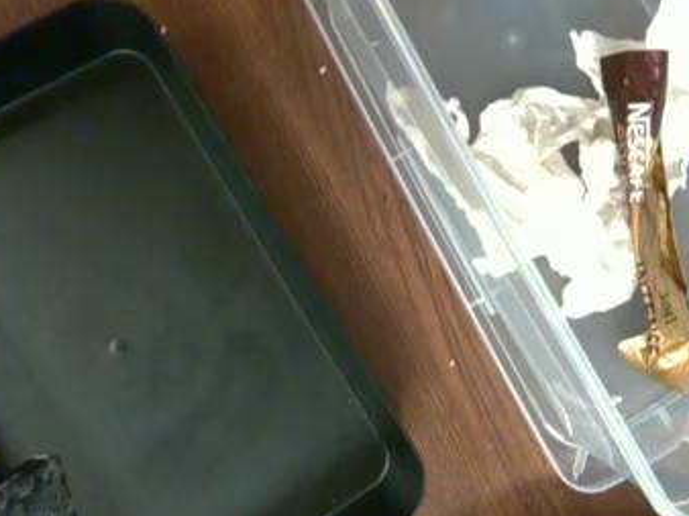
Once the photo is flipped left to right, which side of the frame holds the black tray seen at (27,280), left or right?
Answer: Right.
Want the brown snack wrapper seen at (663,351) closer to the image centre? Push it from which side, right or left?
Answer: Right.
